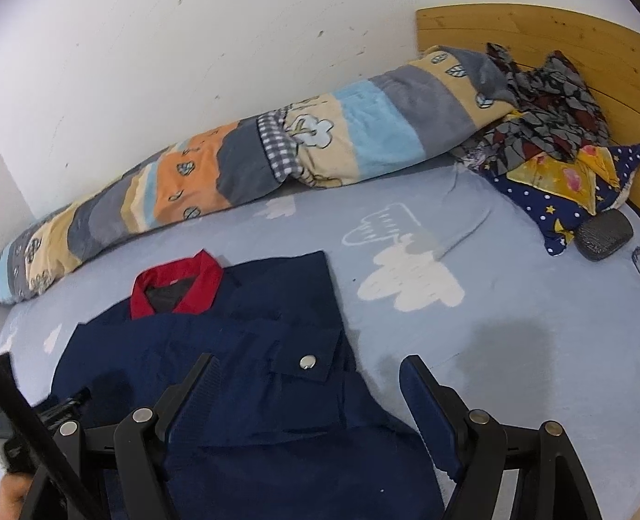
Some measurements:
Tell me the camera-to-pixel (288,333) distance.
~29.3 cm.
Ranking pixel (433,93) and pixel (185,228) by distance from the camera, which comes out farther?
Pixel (185,228).
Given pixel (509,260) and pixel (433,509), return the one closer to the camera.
Pixel (433,509).
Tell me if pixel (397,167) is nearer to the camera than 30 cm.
No.
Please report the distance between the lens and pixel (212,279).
~39.1 cm.
